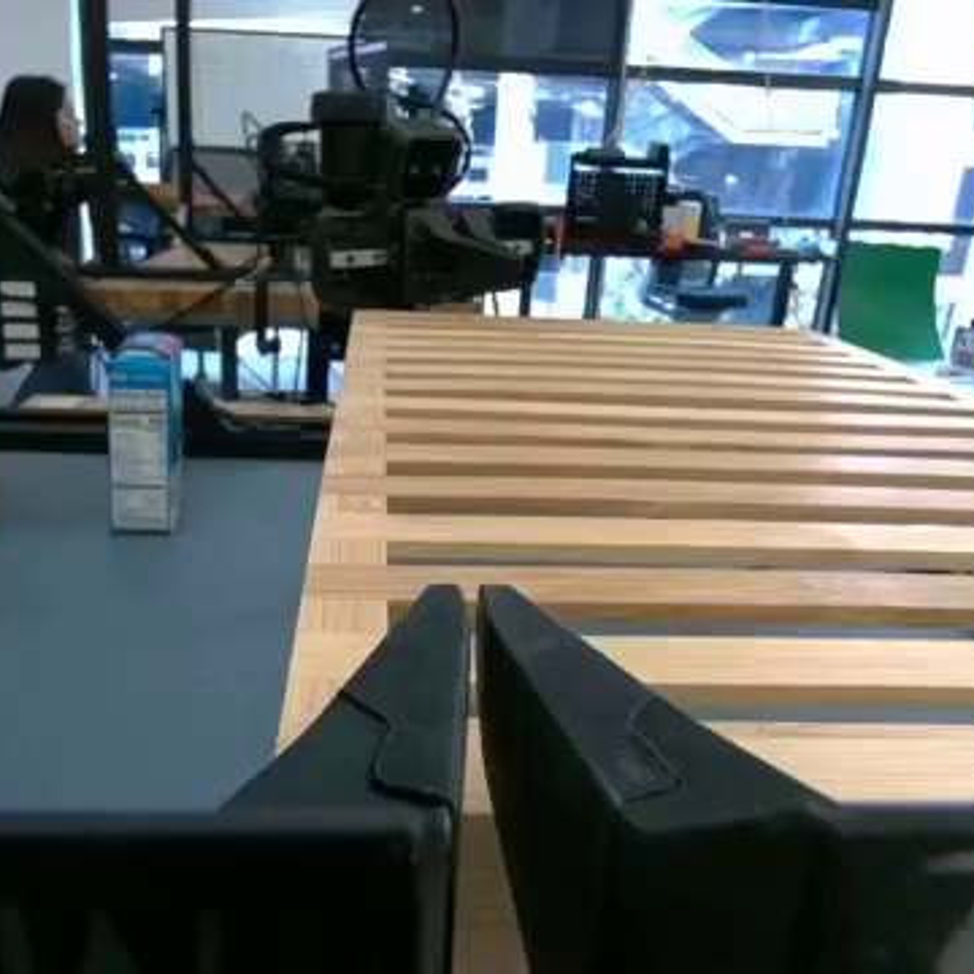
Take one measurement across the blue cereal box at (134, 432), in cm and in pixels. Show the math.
Actual span ≈ 4.5 cm
Opposite edges: (109, 432), (179, 432)
Span in the image = 179 - 109 = 70 px
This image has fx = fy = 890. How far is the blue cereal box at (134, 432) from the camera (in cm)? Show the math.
Depth = focal length · actual span / span in the image = 890 · 4.5 / 70 = 57.2 cm
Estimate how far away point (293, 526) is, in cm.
61.8
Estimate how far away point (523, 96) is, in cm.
442.5
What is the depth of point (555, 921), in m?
0.074
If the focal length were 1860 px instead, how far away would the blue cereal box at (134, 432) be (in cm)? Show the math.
Depth = focal length · actual span / span in the image = 1860 · 4.5 / 70 = 119.6 cm
